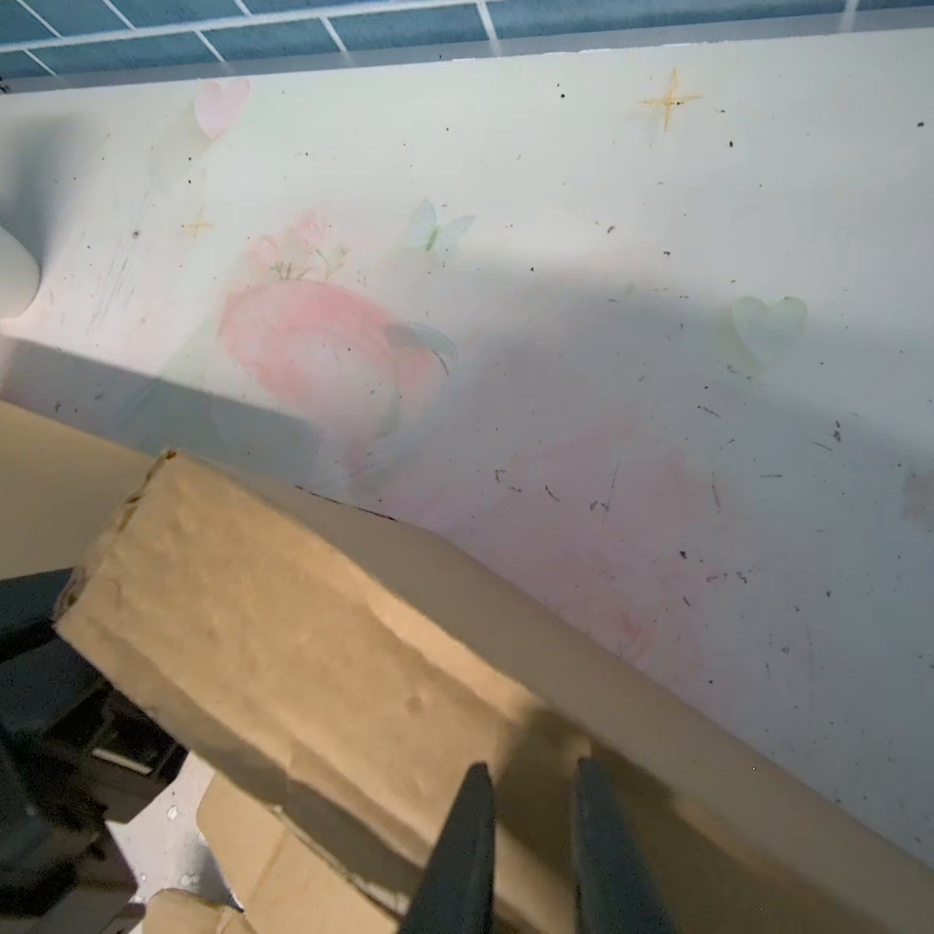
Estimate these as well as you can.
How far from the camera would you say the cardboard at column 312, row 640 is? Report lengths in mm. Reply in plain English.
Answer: 112 millimetres or so.
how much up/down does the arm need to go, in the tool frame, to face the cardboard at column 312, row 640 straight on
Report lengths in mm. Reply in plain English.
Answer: Move 10 millimetres up.
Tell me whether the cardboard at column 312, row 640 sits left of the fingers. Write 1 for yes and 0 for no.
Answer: 1
